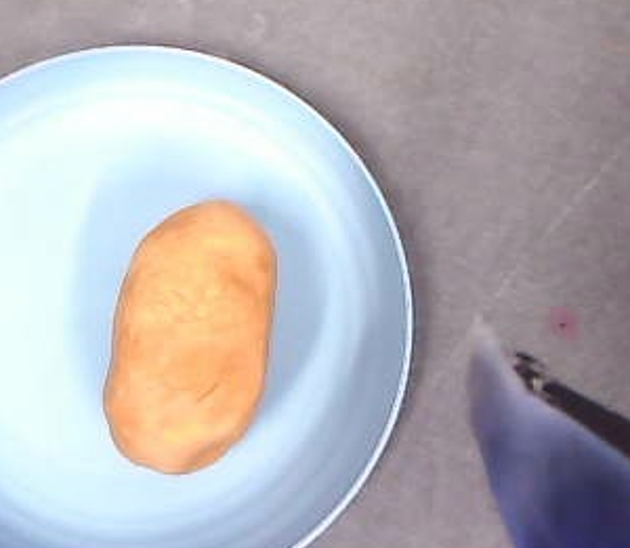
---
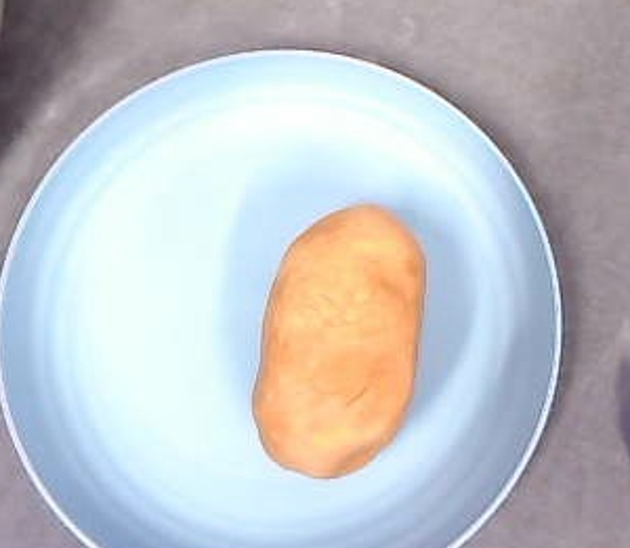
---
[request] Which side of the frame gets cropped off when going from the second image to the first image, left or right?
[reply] left
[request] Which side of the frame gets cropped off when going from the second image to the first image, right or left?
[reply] left
